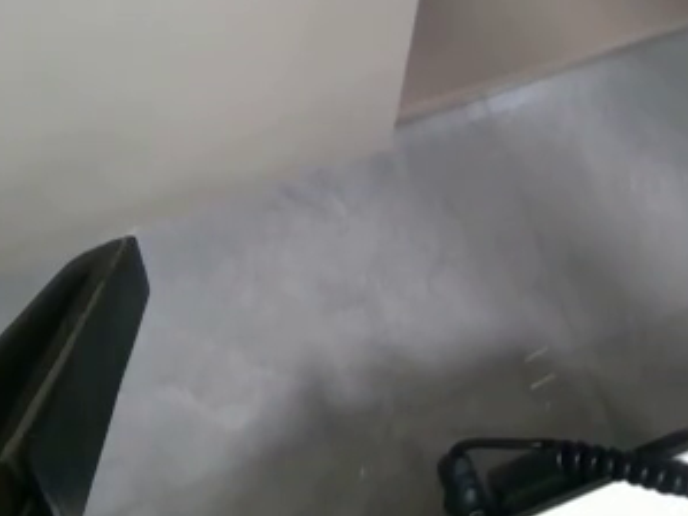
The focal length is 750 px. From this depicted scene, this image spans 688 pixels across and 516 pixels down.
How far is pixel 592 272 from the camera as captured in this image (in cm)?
72.1

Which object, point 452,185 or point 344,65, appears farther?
point 452,185

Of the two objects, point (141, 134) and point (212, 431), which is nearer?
point (141, 134)

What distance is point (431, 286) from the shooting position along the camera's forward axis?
0.719 meters

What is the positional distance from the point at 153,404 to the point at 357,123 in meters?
0.326

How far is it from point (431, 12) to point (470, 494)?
0.388 metres

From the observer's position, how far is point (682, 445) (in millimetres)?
467

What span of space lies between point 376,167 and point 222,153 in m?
0.237

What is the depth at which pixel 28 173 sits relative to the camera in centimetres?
44.9

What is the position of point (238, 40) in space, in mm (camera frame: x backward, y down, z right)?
(-387, -110, -53)

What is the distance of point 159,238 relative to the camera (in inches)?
28.47

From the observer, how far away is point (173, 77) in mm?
401

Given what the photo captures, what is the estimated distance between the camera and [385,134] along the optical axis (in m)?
0.624

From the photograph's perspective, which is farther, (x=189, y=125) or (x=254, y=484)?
(x=254, y=484)

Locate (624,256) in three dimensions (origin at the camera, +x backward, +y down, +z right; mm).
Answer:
(-724, -1, 275)

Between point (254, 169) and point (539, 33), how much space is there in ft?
0.874

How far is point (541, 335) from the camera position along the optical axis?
0.710 m

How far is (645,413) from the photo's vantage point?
69.8cm

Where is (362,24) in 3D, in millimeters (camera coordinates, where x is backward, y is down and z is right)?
(-421, -129, 11)

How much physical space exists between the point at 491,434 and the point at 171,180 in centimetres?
37.2

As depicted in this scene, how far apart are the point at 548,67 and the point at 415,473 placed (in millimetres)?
379
